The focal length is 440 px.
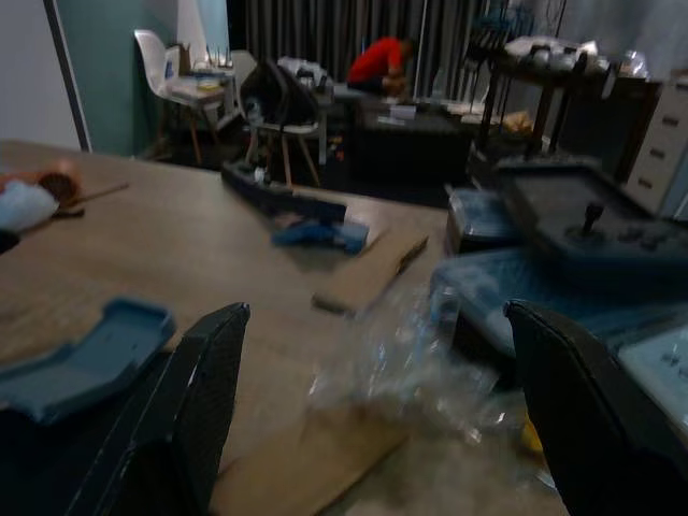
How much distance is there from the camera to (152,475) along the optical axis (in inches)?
2.49

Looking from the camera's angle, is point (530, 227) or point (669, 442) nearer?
point (669, 442)

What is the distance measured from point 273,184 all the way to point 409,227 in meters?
0.164

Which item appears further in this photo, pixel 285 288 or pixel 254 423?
pixel 285 288

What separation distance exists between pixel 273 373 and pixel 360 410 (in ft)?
0.189

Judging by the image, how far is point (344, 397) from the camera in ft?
0.795

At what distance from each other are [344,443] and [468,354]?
0.291 feet

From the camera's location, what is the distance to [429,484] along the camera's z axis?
19.8cm

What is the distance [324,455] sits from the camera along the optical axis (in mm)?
209

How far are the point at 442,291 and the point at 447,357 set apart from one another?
0.152 feet

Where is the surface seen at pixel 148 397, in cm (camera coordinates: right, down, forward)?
(-3.2, 2.5, 7.3)

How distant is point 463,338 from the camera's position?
259mm

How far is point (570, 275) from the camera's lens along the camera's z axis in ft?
0.818

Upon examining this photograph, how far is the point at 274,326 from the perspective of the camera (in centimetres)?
29.9

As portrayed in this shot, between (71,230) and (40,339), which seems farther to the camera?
(71,230)

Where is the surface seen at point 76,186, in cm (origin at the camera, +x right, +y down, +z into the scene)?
(-27.5, -6.5, 45.4)

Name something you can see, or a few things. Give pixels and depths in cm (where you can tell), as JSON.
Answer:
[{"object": "crumpled clear plastic wrapper", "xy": [414, 366]}, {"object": "flat brown cardboard strip", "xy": [296, 461], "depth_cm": 20.6}]

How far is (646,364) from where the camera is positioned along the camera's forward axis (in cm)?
22.1
